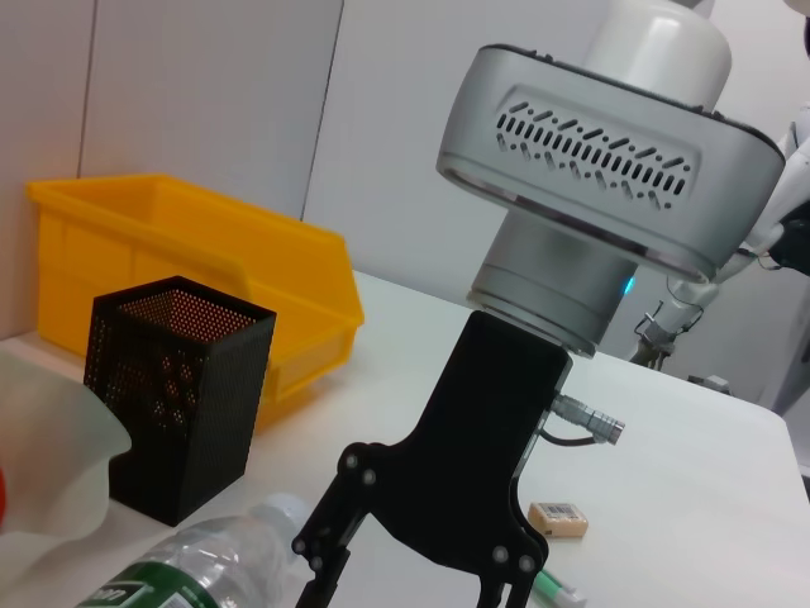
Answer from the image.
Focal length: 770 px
**Which direction, left or right, would you tug the pen holder at (x=179, y=348) to get it nearer the middle of the image?
(A) left
(B) right**
B

**After a vertical flip (top swapped with bottom), which half of the image would the eraser at (x=558, y=519) be in, left or right?
(A) right
(B) left**
A

**Would the pen holder at (x=179, y=348) have to move leftward in the picture to reach its centre?
(A) no
(B) yes**
A

**Would you need to subtract from the eraser at (x=558, y=519)'s x-coordinate to reach the centre's x?
(A) yes
(B) no**
A

